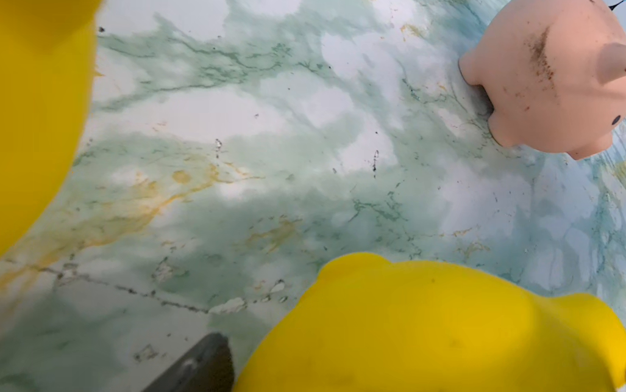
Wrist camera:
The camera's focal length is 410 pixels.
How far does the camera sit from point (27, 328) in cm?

12.7 cm

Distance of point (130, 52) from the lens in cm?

15.8 cm

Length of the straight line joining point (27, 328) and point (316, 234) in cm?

8.6 cm

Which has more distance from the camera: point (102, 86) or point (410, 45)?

point (410, 45)

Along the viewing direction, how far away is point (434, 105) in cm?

25.3 cm

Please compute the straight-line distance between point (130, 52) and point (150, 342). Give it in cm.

8.9 cm

